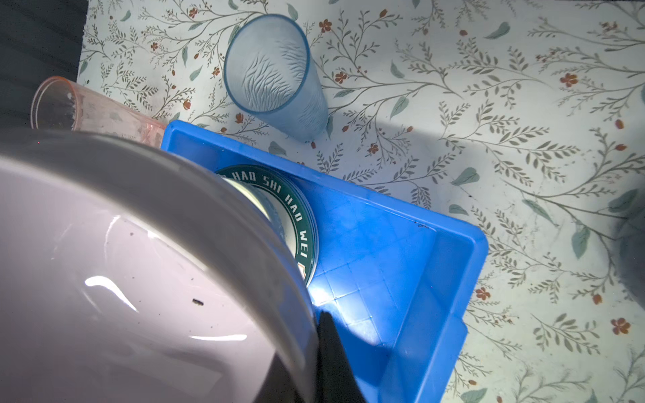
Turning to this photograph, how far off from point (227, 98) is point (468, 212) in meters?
0.383

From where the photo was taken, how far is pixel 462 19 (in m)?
0.281

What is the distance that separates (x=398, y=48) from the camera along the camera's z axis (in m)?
0.301

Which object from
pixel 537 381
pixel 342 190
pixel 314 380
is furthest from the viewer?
pixel 537 381

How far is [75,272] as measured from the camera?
10.9cm

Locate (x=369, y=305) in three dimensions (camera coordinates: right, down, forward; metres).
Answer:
(0.078, 0.137, 0.303)

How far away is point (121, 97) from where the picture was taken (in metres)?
0.428

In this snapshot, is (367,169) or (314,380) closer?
(314,380)

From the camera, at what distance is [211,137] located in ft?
0.860

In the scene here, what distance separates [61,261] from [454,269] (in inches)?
10.81

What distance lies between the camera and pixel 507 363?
0.267 m

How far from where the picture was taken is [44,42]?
448mm

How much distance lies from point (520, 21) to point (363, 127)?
208 millimetres

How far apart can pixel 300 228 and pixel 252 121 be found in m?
0.182

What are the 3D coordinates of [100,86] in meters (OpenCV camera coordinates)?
(-0.412, -0.201, 0.442)

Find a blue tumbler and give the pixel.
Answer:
(279,79)

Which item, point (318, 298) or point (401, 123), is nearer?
point (401, 123)

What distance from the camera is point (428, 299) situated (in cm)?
24.5
